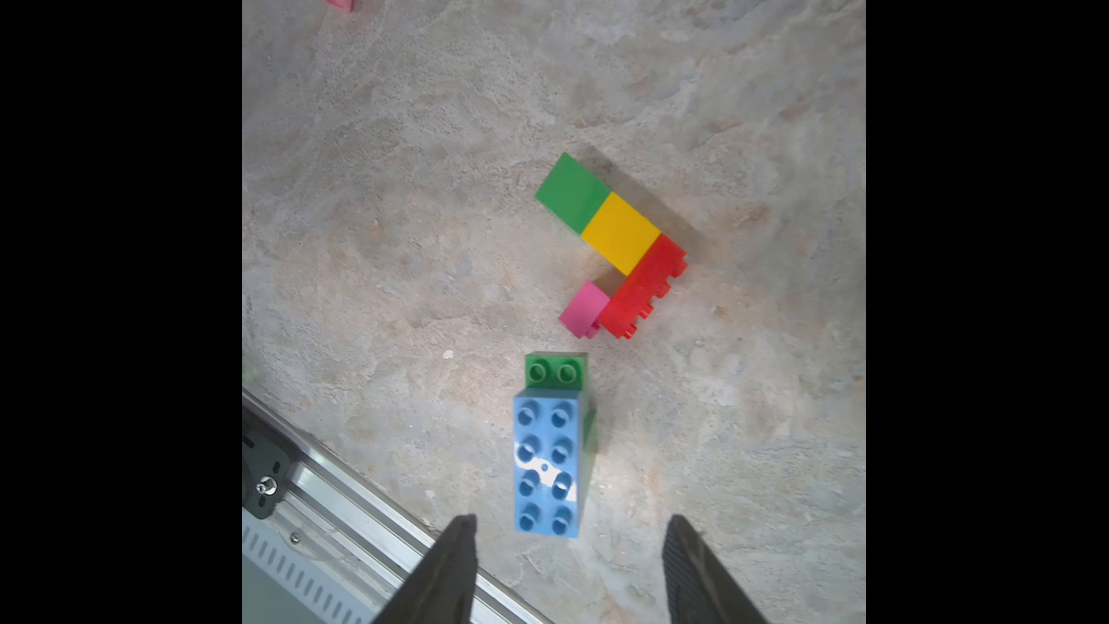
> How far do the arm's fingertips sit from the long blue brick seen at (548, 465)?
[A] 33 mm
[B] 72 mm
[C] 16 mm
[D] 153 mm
B
